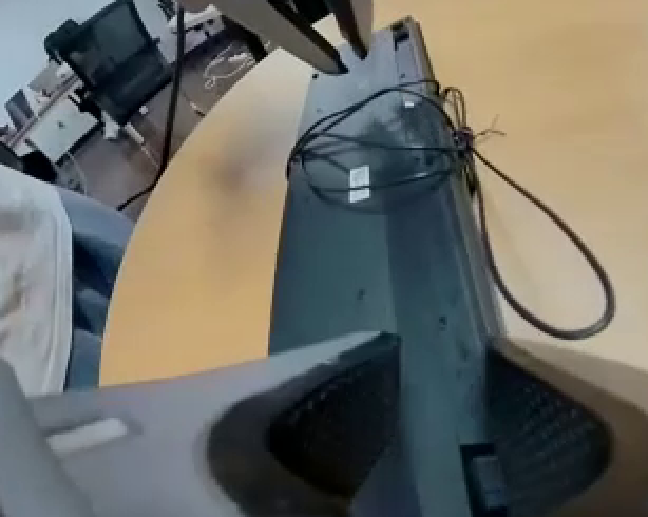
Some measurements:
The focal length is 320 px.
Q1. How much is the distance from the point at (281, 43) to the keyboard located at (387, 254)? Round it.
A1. 6 inches

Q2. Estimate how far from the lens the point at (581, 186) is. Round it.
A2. 6 inches

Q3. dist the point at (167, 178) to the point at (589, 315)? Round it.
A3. 16 inches

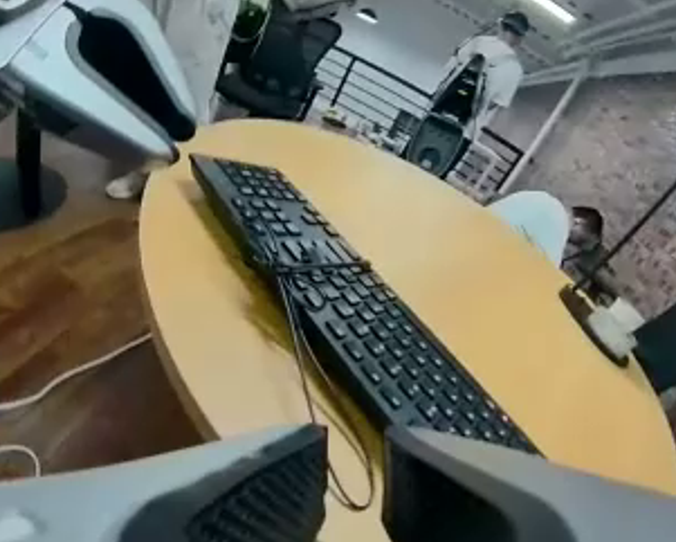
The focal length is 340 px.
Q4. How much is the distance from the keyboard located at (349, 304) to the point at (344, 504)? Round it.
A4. 6 inches

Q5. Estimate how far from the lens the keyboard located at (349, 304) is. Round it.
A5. 11 inches

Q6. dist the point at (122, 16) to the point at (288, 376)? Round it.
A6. 10 inches

